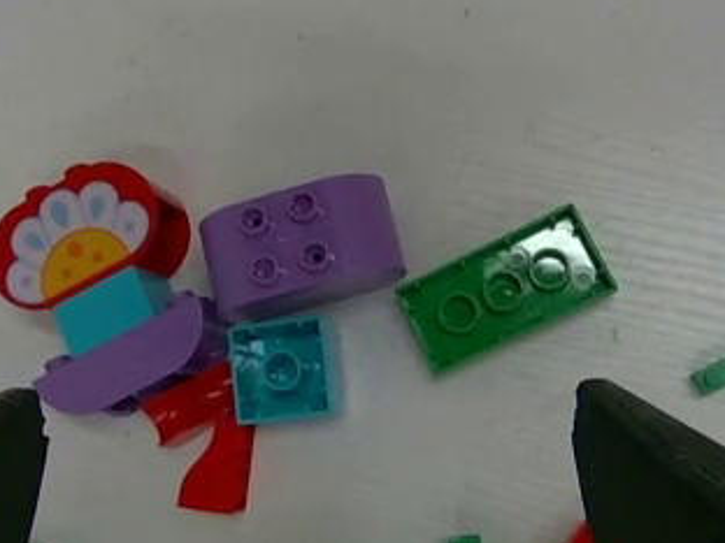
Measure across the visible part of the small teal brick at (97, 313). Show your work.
Physical span ~ 3.8 cm
Opposite edges: (61, 333), (164, 279)
Span in pixels = sqrt((164 - 61)**2 + (333 - 279)**2) = 116 px
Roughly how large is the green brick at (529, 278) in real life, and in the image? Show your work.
Physical span ~ 6.4 cm
Opposite edges: (414, 334), (596, 246)
Span in pixels = sqrt((596 - 414)**2 + (334 - 246)**2) = 202 px
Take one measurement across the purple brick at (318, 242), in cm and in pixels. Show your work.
Physical span ~ 5.9 cm
Opposite edges: (210, 270), (392, 224)
Span in pixels = sqrt((392 - 210)**2 + (270 - 224)**2) = 188 px
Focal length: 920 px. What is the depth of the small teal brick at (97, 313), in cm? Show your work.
Distance = focal length * physical span / span in pixels = 920 * 3.8 / 116 = 30.1 cm
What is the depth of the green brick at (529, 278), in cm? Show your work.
Distance = focal length * physical span / span in pixels = 920 * 6.4 / 202 = 29.1 cm
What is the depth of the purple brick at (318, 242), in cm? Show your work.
Distance = focal length * physical span / span in pixels = 920 * 5.9 / 188 = 28.9 cm
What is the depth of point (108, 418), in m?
0.33
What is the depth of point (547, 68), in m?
0.31
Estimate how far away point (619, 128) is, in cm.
30.5
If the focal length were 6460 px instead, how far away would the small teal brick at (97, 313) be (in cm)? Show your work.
Distance = focal length * physical span / span in pixels = 6460 * 3.8 / 116 = 211.6 cm
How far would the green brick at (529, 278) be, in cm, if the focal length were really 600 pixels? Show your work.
Distance = focal length * physical span / span in pixels = 600 * 6.4 / 202 = 19.0 cm
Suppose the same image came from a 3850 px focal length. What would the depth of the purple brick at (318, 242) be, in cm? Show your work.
Distance = focal length * physical span / span in pixels = 3850 * 5.9 / 188 = 120.8 cm
